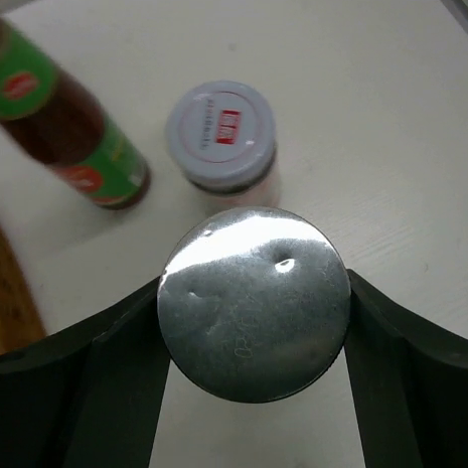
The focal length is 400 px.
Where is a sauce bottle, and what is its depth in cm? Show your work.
Location: (53, 118)
Edges: (8, 132), (63, 71)
Span in pixels = √((63 − 8)² + (132 − 71)²) = 82 px
Physical span ≈ 4.2 cm
Distance = focal length × physical span ÷ span in pixels = 400 × 4.2 ÷ 82 = 20.5 cm
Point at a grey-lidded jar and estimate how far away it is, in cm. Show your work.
Location: (221, 143)
Edges: (169, 150), (275, 141)
Span in pixels = √((275 − 169)² + (150 − 141)²) = 106 px
Physical span ≈ 5.9 cm
Distance = focal length × physical span ÷ span in pixels = 400 × 5.9 ÷ 106 = 22.3 cm
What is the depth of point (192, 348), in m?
0.112
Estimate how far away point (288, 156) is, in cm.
31.8
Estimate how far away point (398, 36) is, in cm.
34.7
